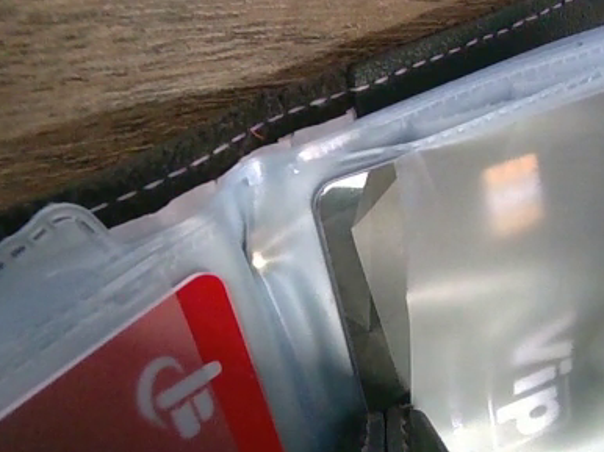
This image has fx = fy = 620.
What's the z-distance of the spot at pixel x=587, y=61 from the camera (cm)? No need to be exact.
It's roughly 8 centimetres from the lens.

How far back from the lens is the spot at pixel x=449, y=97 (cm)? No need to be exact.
8 centimetres.

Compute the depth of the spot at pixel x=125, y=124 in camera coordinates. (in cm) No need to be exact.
Estimated at 7 centimetres.

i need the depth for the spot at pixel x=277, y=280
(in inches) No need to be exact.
3 inches or so.

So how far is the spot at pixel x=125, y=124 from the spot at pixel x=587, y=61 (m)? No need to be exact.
Around 0.06 metres, point to point.

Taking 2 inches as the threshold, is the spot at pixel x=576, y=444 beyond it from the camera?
Yes.

